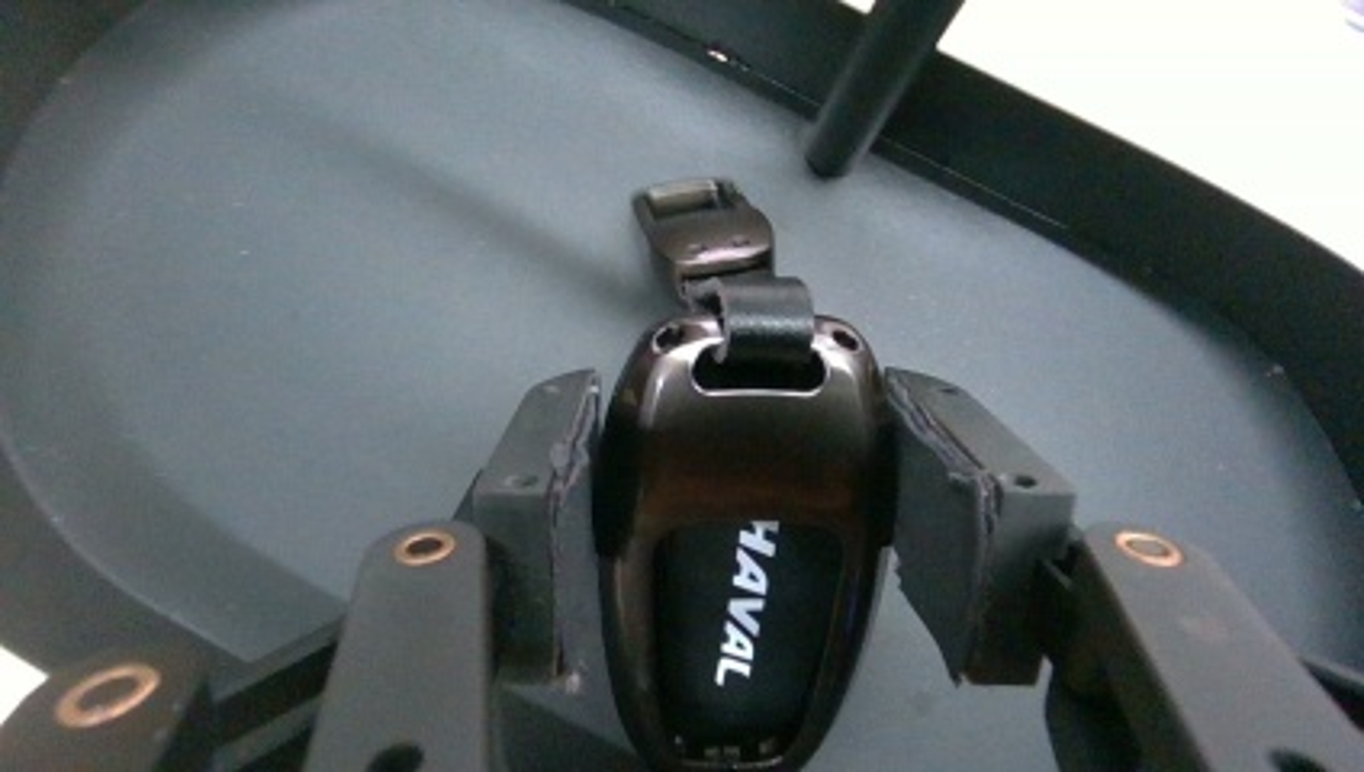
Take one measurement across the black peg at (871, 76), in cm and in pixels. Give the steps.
Real span ≈ 1.2 cm
Endpoints: (846, 61), (903, 96)
Apparent span = √((903 − 846)² + (96 − 61)²) = 67 px
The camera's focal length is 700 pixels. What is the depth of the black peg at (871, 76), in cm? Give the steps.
Distance = focal length × real span / apparent span = 700 × 1.2 / 67 = 12.5 cm
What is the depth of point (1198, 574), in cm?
6.2
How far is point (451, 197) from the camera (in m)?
0.146
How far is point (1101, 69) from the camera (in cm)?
15.7
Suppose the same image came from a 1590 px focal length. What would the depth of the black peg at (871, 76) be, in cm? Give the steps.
Distance = focal length × real span / apparent span = 1590 × 1.2 / 67 = 28.5 cm
